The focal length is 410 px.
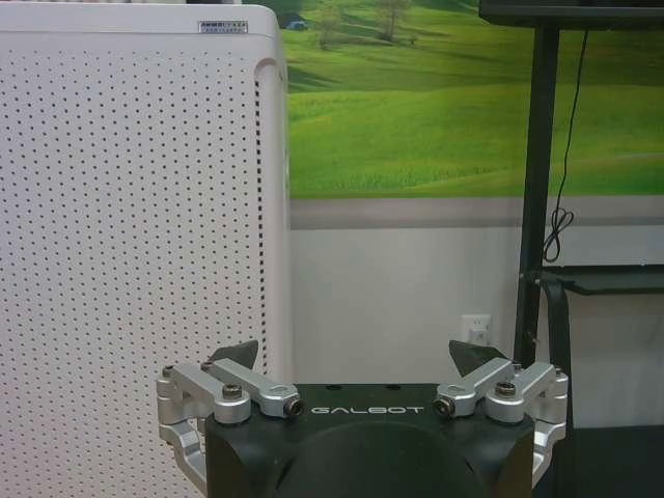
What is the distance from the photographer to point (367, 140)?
1099 mm

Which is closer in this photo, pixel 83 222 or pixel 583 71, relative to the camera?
pixel 83 222

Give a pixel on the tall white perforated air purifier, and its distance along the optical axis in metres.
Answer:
[136,260], 0.606 metres

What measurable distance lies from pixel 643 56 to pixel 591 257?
21.69 inches

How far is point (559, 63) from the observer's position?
1.075m

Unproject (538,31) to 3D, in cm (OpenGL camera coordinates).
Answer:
(47.7, 51.9, -94.2)

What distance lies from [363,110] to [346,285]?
0.481 m

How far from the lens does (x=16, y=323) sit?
0.616 metres

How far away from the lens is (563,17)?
0.829 m

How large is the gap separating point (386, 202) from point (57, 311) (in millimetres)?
795

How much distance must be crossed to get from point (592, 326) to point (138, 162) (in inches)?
49.48

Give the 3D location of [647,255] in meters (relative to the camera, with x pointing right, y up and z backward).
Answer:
(0.904, -0.004, -1.166)

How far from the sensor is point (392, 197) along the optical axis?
1124 millimetres

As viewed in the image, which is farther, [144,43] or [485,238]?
[485,238]

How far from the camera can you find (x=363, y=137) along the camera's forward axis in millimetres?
1098

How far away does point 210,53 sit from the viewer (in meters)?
0.569

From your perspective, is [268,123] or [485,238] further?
[485,238]

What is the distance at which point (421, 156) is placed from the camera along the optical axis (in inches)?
43.65
